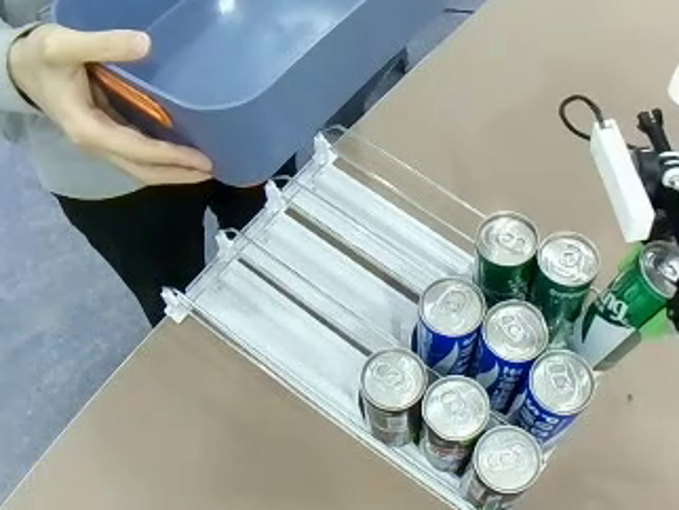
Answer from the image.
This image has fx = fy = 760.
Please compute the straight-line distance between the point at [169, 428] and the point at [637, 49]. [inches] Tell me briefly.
approx 27.7 inches
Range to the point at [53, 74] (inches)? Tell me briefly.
18.6 inches.
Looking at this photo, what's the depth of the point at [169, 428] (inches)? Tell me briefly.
Maybe 27.1 inches.
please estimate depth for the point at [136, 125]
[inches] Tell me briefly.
Maybe 20.4 inches.
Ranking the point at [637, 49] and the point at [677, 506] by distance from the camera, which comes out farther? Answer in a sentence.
My answer is the point at [637, 49].
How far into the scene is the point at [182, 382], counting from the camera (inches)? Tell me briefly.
27.9 inches or so.
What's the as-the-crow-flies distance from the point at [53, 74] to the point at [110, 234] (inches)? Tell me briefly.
Around 19.6 inches.
